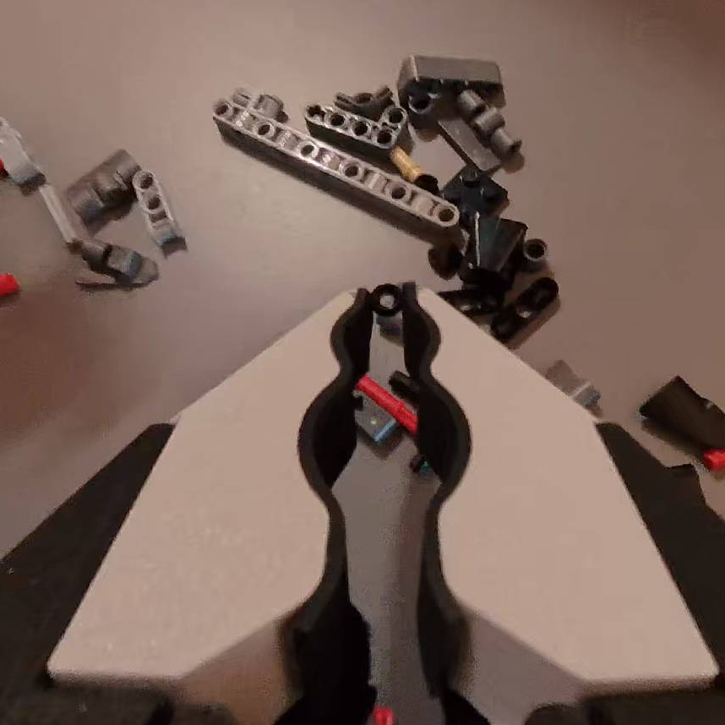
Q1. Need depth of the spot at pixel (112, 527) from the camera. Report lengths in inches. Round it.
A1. About 3 inches from the camera.

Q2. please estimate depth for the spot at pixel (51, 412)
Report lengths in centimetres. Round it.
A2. It's 20 centimetres away.

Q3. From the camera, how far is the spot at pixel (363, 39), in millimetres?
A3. 226 millimetres.

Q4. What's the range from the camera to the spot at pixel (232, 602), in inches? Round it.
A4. That's 3 inches.

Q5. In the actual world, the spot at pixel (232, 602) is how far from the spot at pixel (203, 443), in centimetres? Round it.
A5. I get 3 centimetres.

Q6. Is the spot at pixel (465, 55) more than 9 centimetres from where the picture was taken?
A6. yes

